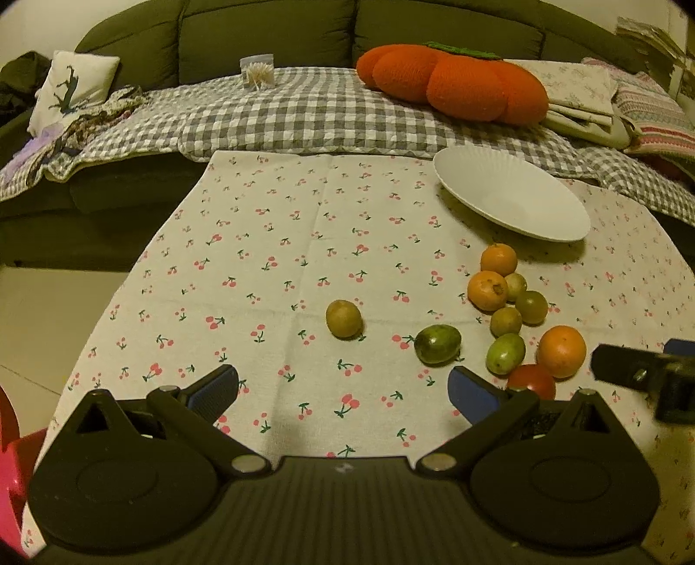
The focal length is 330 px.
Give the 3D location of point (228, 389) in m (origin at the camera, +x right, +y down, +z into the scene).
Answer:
(-0.049, 0.041, 0.127)

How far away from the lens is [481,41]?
67.8 cm

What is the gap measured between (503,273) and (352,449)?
199 mm

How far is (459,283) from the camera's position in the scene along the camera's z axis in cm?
28.0

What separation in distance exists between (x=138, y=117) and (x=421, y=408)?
2.638 feet

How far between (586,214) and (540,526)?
0.41 m

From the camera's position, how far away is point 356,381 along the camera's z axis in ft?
0.72

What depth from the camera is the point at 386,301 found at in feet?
0.88

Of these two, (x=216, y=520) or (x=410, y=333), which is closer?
(x=216, y=520)

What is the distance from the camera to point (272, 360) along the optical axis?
0.751 feet

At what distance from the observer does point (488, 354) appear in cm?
21.8

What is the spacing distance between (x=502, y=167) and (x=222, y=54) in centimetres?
90.7

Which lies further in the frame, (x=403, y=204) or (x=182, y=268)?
(x=403, y=204)

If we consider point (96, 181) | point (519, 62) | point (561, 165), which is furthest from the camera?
point (519, 62)

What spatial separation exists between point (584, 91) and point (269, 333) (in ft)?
2.74

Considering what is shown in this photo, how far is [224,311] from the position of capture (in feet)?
0.85

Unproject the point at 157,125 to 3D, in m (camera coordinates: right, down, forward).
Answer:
(-0.351, -0.314, 0.476)

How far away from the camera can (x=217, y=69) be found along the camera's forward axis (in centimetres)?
79.0

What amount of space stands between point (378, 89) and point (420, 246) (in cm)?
40.1

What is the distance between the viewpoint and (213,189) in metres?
0.40

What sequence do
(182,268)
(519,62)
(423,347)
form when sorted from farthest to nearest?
(519,62), (182,268), (423,347)

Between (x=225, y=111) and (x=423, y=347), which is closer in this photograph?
(x=423, y=347)

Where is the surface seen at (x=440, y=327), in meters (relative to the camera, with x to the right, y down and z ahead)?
(0.069, 0.025, 0.223)
